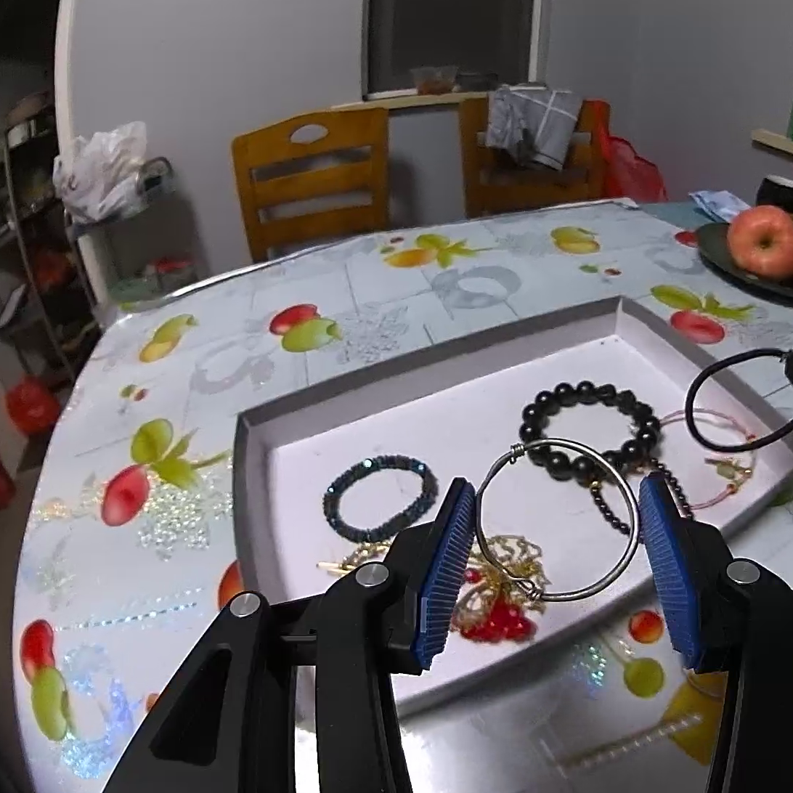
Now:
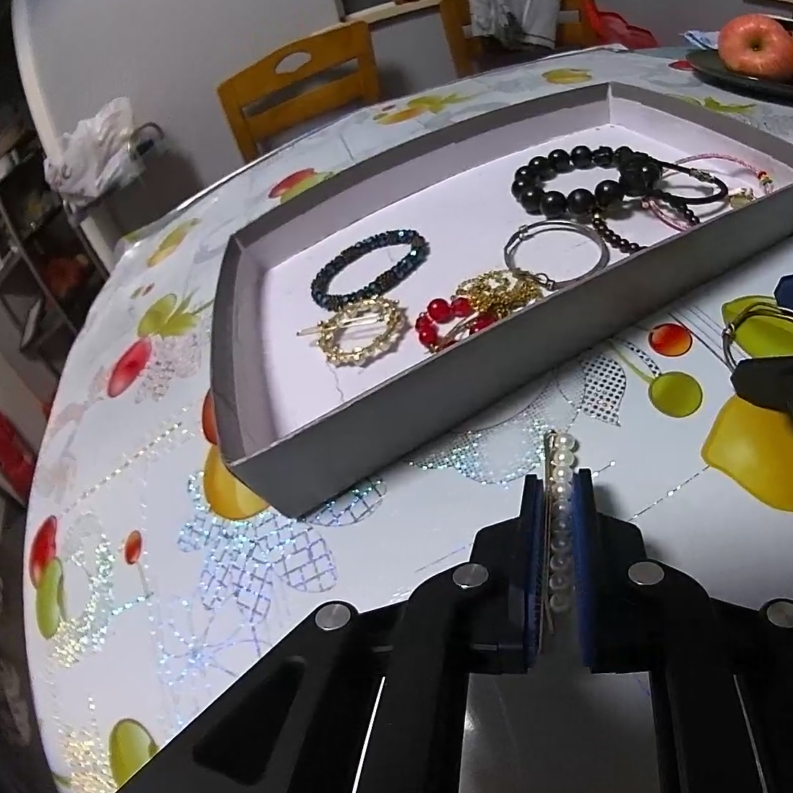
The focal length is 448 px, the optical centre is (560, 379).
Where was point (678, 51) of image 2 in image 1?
[684, 213]
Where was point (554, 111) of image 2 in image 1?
[563, 325]
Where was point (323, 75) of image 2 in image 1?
[335, 154]
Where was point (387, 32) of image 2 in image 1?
[404, 120]
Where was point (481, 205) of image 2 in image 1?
[487, 439]
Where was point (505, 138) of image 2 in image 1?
[514, 349]
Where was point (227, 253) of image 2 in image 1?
[237, 438]
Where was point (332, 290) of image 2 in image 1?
[344, 513]
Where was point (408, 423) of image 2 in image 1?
[437, 697]
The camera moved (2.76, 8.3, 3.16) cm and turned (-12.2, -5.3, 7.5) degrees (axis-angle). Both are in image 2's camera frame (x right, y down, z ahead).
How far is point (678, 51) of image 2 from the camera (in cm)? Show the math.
Same point in image 1: (684, 213)
Lens distortion: too large to triangulate
Estimated depth ≈ 55.0 cm
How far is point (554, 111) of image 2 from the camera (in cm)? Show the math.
Same point in image 1: (563, 325)
Lens distortion: too large to triangulate
Estimated depth ≈ 28.4 cm
